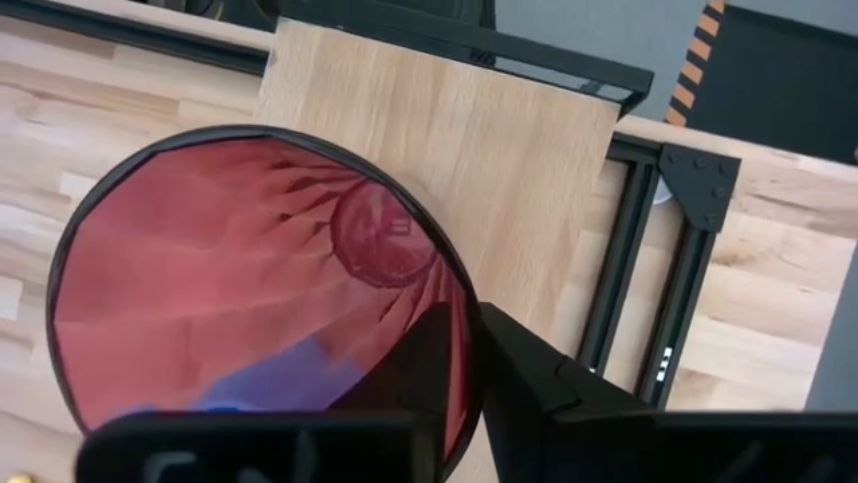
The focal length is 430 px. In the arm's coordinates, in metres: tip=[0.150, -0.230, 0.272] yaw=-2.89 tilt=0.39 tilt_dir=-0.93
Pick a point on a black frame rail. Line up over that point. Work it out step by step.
Black frame rail: at (621, 269)
Going straight down, the gripper lands at: (481, 277)
Error right in the picture ~ 0.113 m
Error up in the picture ~ -0.001 m
Picture right, in the arm's axes = (cos(yaw), sin(yaw)) = (cos(-2.89), sin(-2.89)) = (-0.969, -0.249)
Picture up, in the arm's axes = (-sin(yaw), cos(yaw)) = (0.249, -0.969)
Move = error right * picture right + error up * picture up = 0.113 * (-0.969, -0.249) + (-0.001) * (0.249, -0.969) = (-0.110, -0.027) m
Target = tip + move = (0.150, -0.230) + (-0.110, -0.027) = (0.040, -0.257) m
Distance to move = sqrt((-0.110)**2 + (-0.027)**2) = 0.113 m
Already lined up (within 0.02 m)? 0.113 >= 0.02, so no
